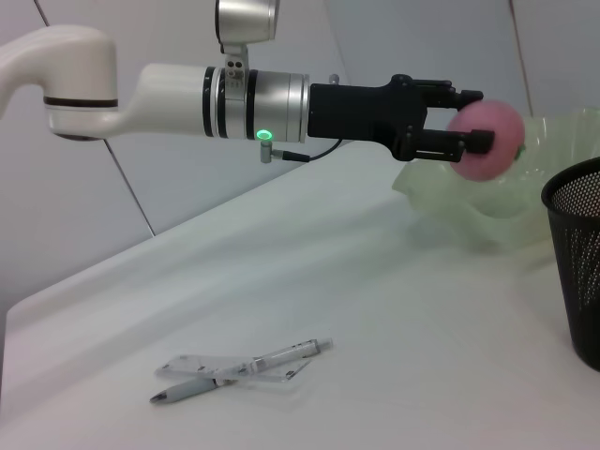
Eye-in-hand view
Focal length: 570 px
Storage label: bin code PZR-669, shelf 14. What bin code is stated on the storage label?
PZR-669
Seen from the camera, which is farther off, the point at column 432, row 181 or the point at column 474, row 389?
It's the point at column 432, row 181.
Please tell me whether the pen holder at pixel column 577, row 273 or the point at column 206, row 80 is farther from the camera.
The point at column 206, row 80, I'd say.
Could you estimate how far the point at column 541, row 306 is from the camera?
Close to 0.404 m.
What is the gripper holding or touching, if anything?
A round pink object.
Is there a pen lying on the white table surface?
Yes, a pen is lying on the white table surface.
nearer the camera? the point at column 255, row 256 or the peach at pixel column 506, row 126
The peach at pixel column 506, row 126, by the look of it.
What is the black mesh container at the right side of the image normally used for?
It is normally used for holding items such as pens or waste paper.
